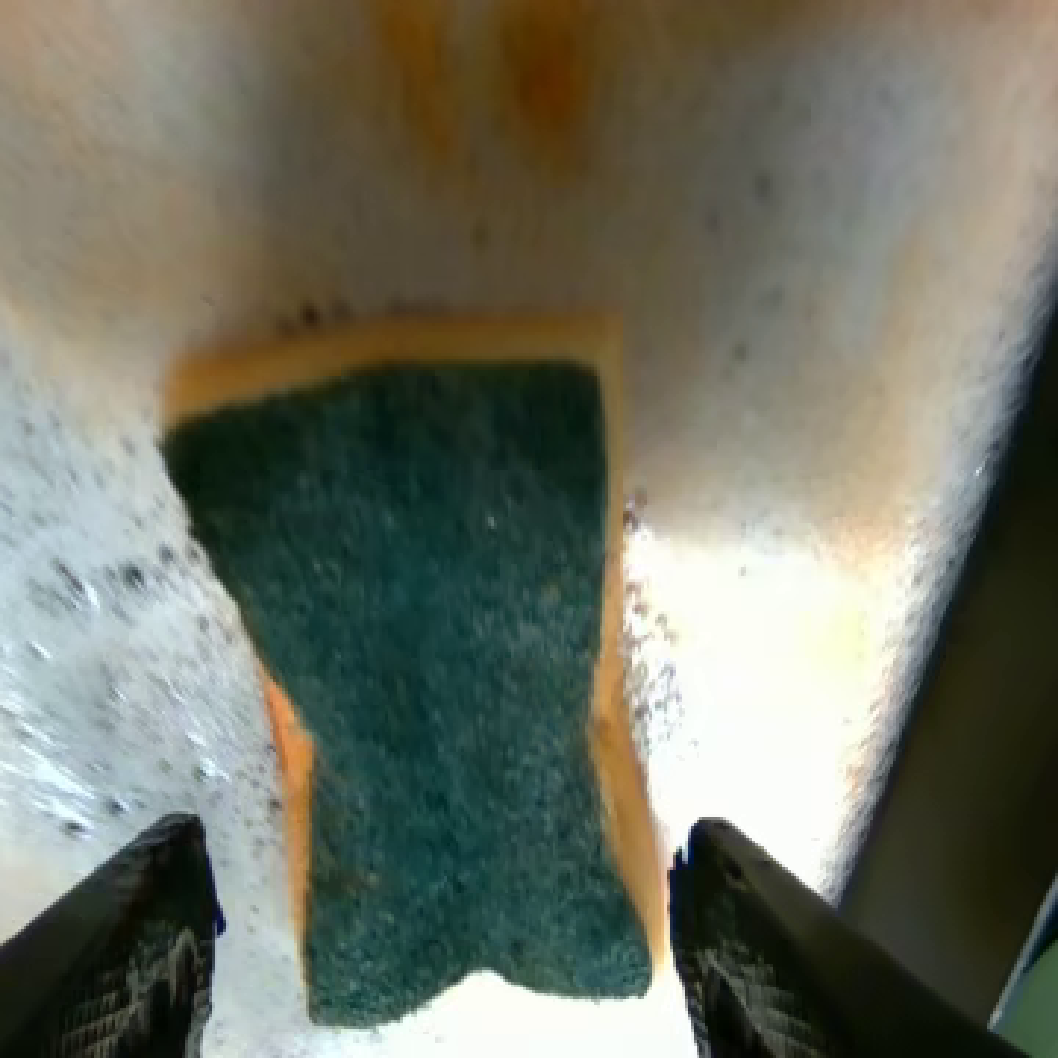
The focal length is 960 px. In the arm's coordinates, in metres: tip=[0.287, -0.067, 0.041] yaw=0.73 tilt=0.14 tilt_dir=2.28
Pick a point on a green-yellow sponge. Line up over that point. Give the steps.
Green-yellow sponge: at (433, 692)
Spot straight below the gripper: (433, 757)
Gap right in the image ≈ 0.000 m
Gap up in the image ≈ 0.008 m
Image right, in the arm's axes = (cos(yaw), sin(yaw)) = (cos(0.73), sin(0.73)) = (0.745, 0.667)
Image up, in the arm's axes = (-sin(yaw), cos(yaw)) = (-0.667, 0.745)
Move = gap right × image right + gap up × image up = 0.000 × (0.745, 0.667) + 0.008 × (-0.667, 0.745) = (-0.005, 0.006) m
New position = tip + move = (0.287, -0.067) + (-0.005, 0.006) = (0.282, -0.061) m
Length of the move = √((-0.005)² + 0.006²) = 0.008 m
Lined up to begin with (within 0.02 m)? 0.008 < 0.02, so yes
